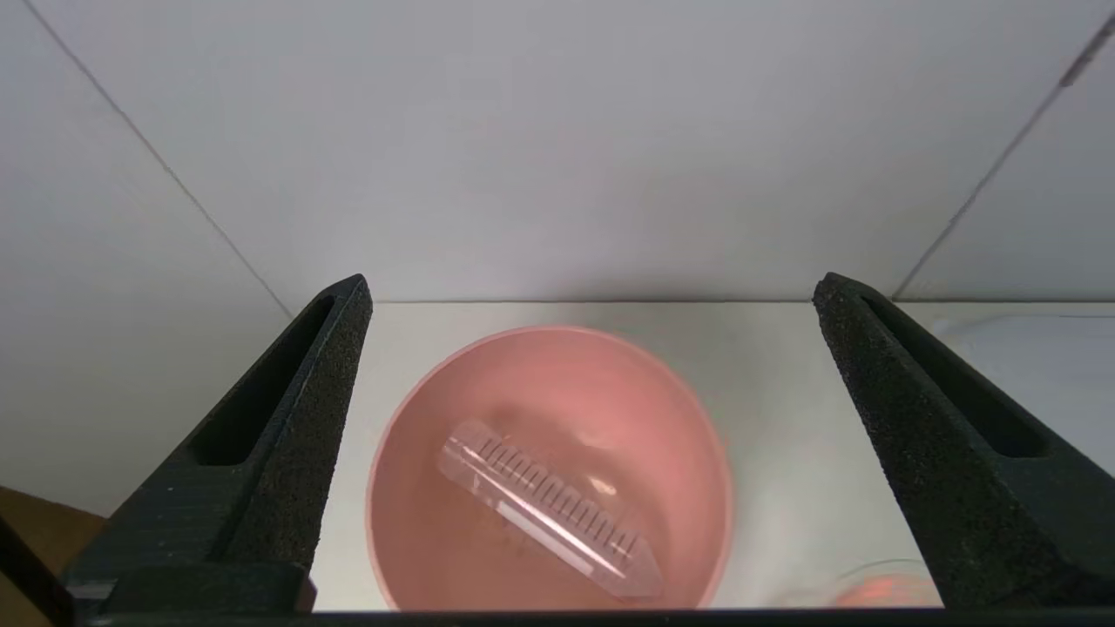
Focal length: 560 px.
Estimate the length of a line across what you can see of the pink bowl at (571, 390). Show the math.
True size ≈ 14.9 cm
Opposite edges: (371, 469), (727, 466)
Size in pixels = √((727 − 371)² + (469 − 466)²) = 356 px
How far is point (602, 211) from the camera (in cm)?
29.8
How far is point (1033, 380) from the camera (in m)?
0.316
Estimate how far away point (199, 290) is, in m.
0.352
